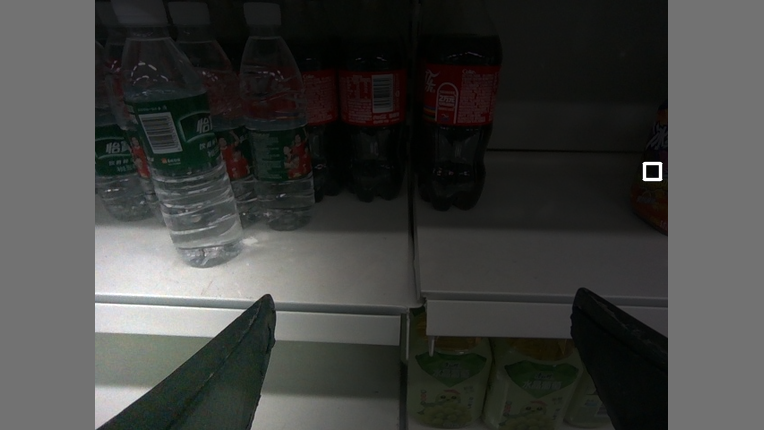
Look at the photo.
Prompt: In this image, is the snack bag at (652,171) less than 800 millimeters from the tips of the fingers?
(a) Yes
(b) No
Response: a

